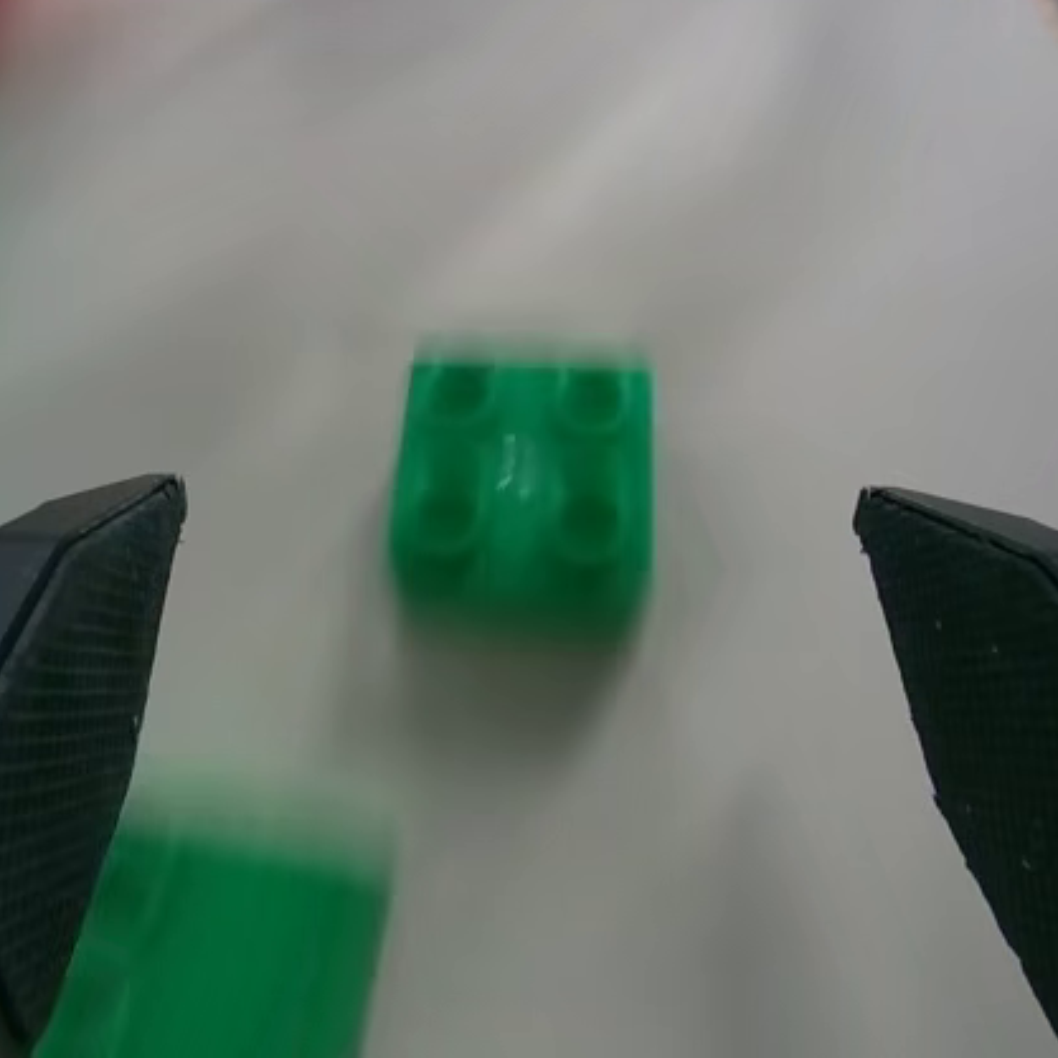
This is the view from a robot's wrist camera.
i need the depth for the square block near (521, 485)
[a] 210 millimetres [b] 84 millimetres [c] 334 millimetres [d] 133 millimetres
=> d
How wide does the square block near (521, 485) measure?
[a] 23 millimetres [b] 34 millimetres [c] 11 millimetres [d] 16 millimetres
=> b
